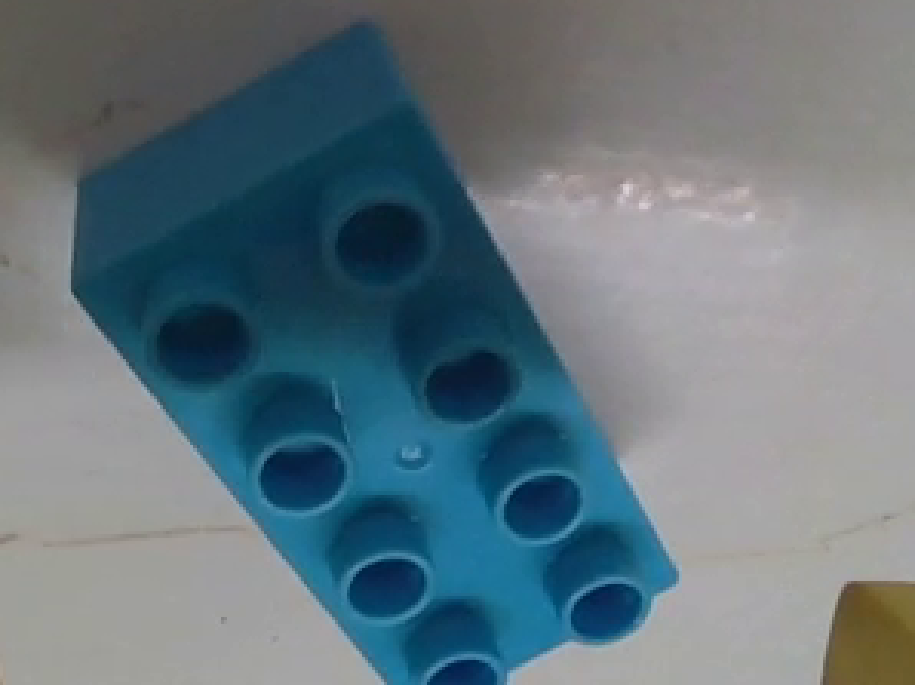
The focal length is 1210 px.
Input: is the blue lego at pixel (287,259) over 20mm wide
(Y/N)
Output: Y
